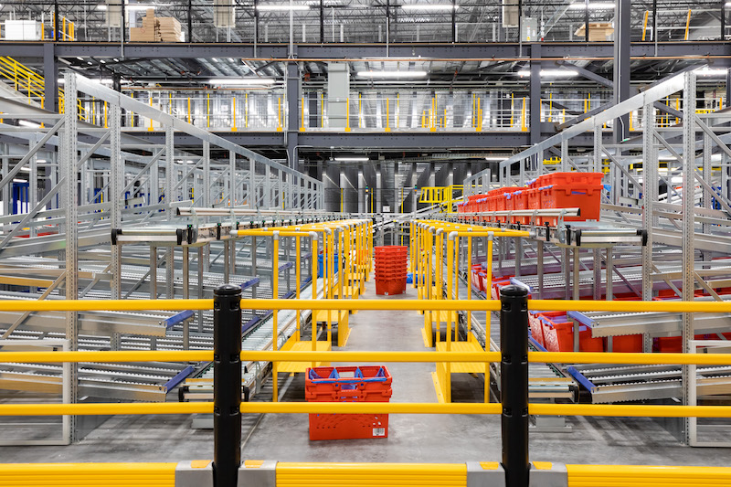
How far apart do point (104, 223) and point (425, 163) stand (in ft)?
61.4

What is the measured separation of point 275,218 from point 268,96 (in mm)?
15390

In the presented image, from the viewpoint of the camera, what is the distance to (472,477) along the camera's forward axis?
221 cm

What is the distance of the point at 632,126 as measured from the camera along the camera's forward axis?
20.2 m

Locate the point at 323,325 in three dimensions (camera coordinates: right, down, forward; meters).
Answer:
(-0.73, 1.45, 8.89)

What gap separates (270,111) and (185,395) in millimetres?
20164

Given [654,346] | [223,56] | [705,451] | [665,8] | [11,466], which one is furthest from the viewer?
[665,8]

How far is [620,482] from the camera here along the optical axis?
2.20 meters

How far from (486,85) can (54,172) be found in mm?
18198

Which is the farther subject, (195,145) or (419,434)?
(195,145)

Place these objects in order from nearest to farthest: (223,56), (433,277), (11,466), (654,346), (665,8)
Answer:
(11,466), (654,346), (433,277), (223,56), (665,8)

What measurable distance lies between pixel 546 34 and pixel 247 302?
28.2m

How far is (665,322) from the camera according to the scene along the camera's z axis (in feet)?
14.4

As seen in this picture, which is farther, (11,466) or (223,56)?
(223,56)

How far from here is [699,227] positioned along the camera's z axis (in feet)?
29.6

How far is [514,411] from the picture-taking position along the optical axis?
2236mm

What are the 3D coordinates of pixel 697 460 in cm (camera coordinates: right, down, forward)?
(259, 169, 392)

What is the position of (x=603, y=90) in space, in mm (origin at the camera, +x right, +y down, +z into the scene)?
(11347, -7275, 24000)

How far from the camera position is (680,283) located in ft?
20.8

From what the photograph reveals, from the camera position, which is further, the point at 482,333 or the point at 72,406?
the point at 482,333

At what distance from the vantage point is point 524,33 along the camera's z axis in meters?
18.1

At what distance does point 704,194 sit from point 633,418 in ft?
14.7

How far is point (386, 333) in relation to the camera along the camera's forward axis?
29.3 feet
